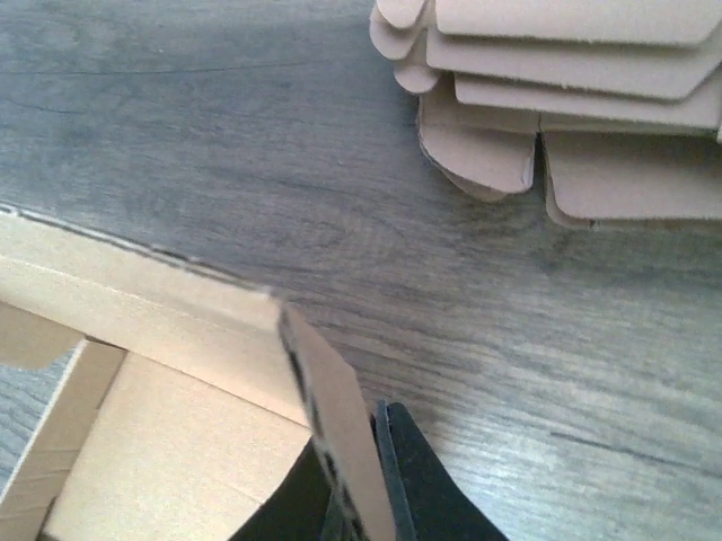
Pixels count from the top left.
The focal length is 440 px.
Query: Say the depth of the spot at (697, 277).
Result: 188 mm
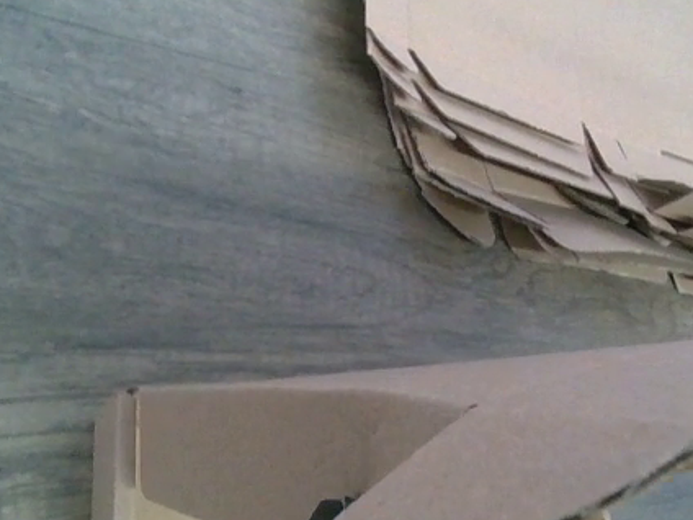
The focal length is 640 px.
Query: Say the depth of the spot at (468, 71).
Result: 359 mm
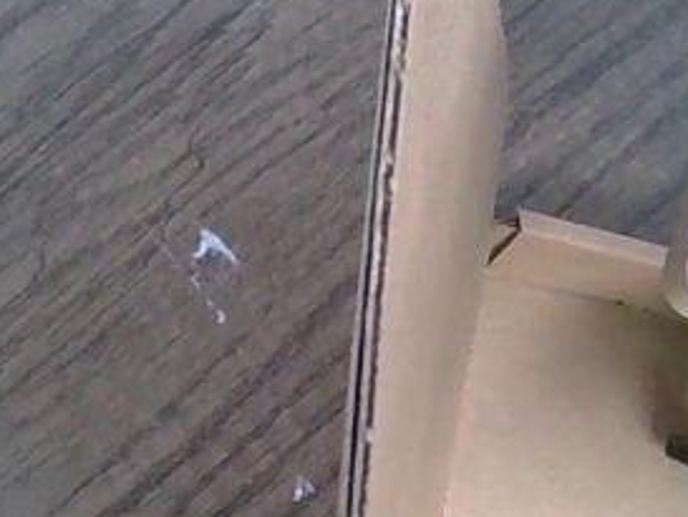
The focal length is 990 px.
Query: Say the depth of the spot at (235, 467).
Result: 240 mm
